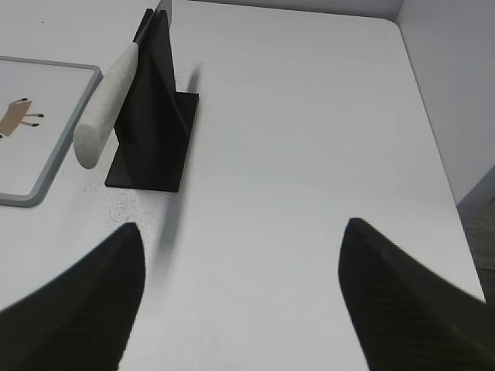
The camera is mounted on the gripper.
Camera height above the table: 0.35 m
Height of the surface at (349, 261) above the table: 0.24 m
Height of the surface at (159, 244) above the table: 0.00 m
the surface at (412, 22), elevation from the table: 0.03 m
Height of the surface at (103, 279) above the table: 0.26 m
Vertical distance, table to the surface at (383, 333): 0.25 m
